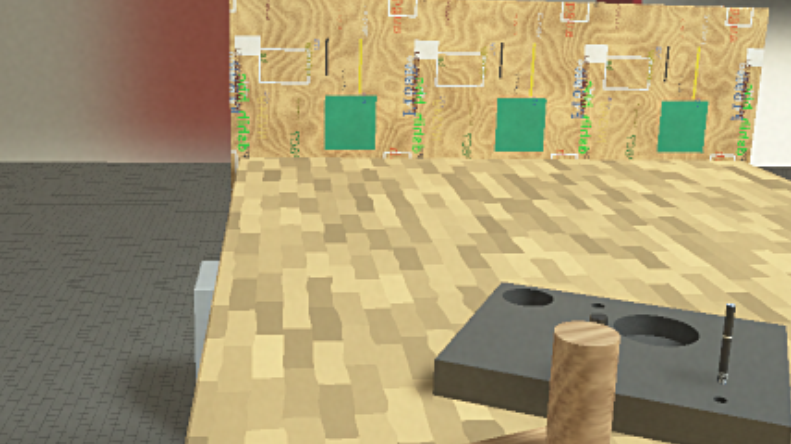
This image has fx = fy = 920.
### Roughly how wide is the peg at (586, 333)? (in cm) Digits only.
3.1

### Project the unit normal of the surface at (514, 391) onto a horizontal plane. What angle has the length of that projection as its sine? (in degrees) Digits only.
90

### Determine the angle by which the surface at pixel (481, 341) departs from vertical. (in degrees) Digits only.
90

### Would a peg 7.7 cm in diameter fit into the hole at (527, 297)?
no

